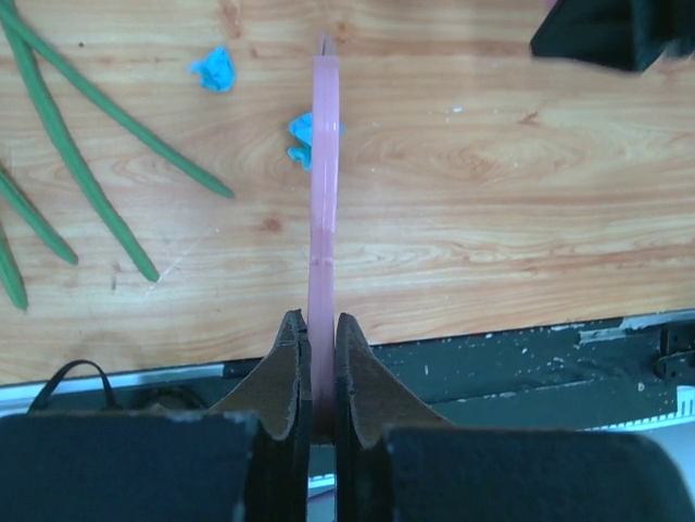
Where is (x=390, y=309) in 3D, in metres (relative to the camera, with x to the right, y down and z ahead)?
(0.040, 0.045, 0.439)

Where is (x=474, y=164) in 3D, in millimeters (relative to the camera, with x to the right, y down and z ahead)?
(118, -90, 443)

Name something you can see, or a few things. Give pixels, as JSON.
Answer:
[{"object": "brush", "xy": [325, 163]}]

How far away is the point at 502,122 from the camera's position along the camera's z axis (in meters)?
0.445

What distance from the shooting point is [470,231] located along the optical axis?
450 mm

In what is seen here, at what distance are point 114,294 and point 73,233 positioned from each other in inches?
2.27

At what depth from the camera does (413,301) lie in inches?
17.48

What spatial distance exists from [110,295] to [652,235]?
534mm

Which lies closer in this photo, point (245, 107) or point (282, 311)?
point (245, 107)

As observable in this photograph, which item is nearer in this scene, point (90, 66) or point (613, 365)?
point (90, 66)

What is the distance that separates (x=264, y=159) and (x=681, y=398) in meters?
0.524

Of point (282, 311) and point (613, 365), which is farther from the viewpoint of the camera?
point (613, 365)

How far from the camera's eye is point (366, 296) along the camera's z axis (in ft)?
1.417

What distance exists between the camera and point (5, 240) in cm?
35.2

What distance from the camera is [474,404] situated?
18.35 inches

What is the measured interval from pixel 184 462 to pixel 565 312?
1.687 feet

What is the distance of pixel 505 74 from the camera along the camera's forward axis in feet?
1.443

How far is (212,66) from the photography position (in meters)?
0.359
